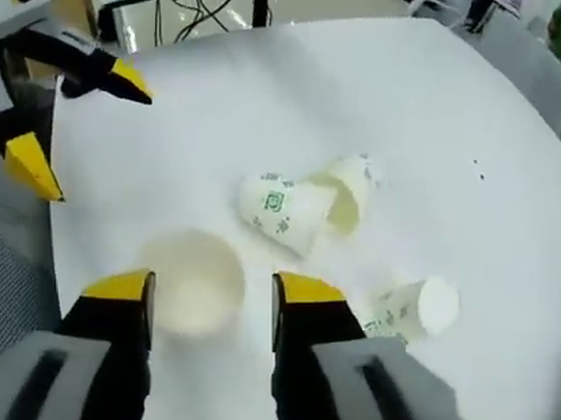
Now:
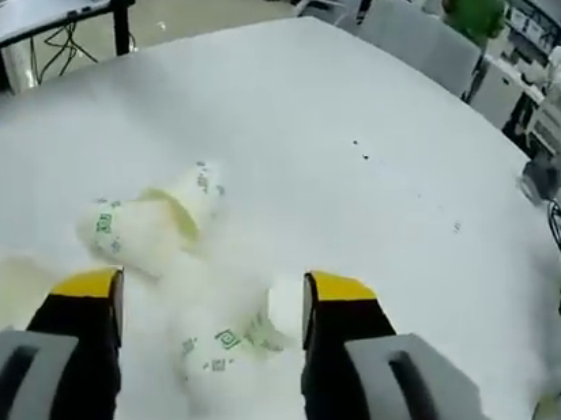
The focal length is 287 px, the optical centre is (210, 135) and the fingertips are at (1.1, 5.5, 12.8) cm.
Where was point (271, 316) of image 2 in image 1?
[420, 311]
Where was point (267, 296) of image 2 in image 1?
[419, 293]
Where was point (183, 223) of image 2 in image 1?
[336, 212]
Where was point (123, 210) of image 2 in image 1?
[296, 191]
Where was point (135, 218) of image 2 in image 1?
[306, 201]
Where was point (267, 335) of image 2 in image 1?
[406, 329]
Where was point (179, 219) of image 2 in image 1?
[334, 208]
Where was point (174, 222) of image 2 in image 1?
[329, 210]
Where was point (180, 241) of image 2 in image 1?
[326, 228]
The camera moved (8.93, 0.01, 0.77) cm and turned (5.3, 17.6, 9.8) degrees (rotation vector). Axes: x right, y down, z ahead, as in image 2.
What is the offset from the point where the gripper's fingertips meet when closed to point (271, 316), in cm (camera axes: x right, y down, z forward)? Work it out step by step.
Match in image 1: (420, 311)
Lens distortion: too large to triangulate
Estimated depth ~ 16.7 cm
Right of the camera ~ 4.2 cm
Down from the camera ~ 12.6 cm
From the fingertips = (right, down, depth) - fingertips = (4.2, 12.6, 16.7) - (1.1, 5.5, 12.8) = (3.1, 7.1, 3.9) cm
Between the fingers? no
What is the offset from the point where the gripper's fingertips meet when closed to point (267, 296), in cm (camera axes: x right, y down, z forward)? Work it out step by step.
Match in image 1: (419, 293)
Lens distortion: too large to triangulate
Estimated depth ~ 17.8 cm
Right of the camera ~ 4.0 cm
Down from the camera ~ 11.5 cm
From the fingertips = (right, down, depth) - fingertips = (4.0, 11.5, 17.8) - (1.1, 5.5, 12.8) = (2.9, 6.0, 5.0) cm
Between the fingers? no
